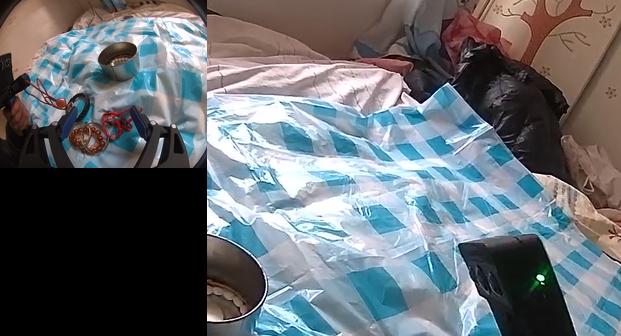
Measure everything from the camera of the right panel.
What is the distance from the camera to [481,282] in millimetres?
226

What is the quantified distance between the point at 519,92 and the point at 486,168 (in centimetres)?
31.2

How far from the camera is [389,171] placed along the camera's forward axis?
69.9 centimetres

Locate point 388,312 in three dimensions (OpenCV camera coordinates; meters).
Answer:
(-0.024, 0.140, 0.353)

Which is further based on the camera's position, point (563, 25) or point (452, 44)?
point (563, 25)

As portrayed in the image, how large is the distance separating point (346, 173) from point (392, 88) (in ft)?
1.956

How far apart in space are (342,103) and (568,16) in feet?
4.367

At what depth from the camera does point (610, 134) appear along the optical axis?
5.146 ft

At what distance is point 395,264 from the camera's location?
422 mm

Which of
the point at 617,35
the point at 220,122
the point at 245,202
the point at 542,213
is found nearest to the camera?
the point at 245,202

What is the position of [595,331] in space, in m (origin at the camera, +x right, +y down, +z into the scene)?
(0.290, 0.235, 0.509)

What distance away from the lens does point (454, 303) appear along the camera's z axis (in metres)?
0.433

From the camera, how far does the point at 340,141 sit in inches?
27.94

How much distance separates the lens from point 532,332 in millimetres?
172

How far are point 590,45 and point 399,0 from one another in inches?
34.66

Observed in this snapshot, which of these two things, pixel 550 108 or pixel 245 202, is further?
pixel 550 108

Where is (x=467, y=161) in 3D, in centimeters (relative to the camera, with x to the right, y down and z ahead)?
(13.5, -1.8, 96.6)

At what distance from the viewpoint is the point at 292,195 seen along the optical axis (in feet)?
1.536

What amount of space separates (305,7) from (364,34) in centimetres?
30.5

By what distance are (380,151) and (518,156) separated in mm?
398

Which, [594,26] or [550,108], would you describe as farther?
[594,26]

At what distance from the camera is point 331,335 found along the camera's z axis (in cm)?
28.5

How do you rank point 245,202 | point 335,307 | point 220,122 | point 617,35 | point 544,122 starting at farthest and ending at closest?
point 617,35 > point 544,122 > point 220,122 > point 245,202 > point 335,307
